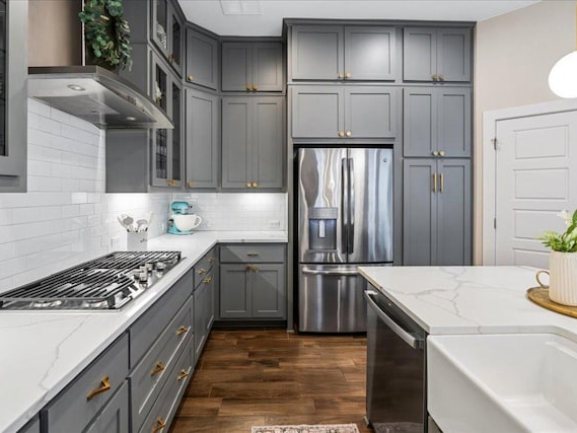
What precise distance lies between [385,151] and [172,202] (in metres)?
2.29

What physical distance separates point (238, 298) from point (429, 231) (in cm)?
196

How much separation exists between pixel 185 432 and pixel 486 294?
5.72 ft

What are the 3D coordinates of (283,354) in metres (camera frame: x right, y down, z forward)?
(-0.04, 1.15, 3.11)

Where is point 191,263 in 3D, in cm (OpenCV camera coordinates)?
(-61, 29, 231)

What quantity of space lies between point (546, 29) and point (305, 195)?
2.47 meters

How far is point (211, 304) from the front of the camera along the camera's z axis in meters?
3.35

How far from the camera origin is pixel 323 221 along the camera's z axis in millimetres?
3465

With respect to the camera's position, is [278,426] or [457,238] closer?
[278,426]

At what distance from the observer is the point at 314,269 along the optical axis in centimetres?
349

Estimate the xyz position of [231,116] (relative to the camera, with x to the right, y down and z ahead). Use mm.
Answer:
(-584, -1033, 3820)

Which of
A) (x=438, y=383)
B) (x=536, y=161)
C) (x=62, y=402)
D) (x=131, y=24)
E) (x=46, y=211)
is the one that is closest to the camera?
(x=62, y=402)

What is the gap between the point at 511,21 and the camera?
336 centimetres

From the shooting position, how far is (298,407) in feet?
7.64

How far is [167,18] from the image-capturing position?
2.99 metres

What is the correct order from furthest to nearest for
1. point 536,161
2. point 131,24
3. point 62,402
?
point 536,161 → point 131,24 → point 62,402

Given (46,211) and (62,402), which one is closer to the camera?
(62,402)

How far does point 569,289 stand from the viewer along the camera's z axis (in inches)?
53.6

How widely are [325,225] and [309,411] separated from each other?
5.37 ft

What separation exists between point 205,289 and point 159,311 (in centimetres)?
133

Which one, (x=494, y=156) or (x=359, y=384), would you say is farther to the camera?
(x=494, y=156)

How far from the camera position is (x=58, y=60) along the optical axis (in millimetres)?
1909

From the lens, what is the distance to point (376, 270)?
83.1 inches
